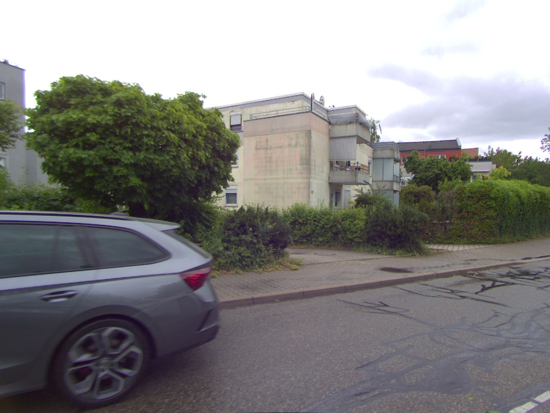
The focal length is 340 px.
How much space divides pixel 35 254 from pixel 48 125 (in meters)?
4.91

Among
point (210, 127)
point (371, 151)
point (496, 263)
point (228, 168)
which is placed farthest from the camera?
point (371, 151)

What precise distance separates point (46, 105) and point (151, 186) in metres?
2.49

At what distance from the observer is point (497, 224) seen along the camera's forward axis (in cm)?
1641

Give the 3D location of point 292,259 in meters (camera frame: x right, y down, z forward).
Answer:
(0.45, 1.32, 8.70)

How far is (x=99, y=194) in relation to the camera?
7.58 m

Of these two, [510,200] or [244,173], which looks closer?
[510,200]

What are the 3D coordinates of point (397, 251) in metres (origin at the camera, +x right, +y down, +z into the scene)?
(4.18, 1.48, 11.38)

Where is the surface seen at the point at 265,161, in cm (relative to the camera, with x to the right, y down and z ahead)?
(-58, -260, 2065)

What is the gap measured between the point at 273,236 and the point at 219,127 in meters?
2.96

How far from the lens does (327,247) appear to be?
1345cm

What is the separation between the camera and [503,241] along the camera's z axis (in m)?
15.7

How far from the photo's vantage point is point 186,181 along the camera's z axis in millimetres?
7685

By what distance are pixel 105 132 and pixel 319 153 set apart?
15272 millimetres

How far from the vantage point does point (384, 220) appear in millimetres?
11799

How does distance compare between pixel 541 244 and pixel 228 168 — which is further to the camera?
pixel 541 244

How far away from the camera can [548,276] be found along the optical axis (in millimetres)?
8261

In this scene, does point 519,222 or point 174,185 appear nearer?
point 174,185

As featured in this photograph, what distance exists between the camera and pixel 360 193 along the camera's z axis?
79.8ft

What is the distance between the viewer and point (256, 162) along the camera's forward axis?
827 inches

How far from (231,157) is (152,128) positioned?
89.7 inches

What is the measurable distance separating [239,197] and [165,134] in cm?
1796

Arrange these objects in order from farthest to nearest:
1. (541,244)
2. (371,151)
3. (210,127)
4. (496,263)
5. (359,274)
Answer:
1. (371,151)
2. (541,244)
3. (496,263)
4. (210,127)
5. (359,274)
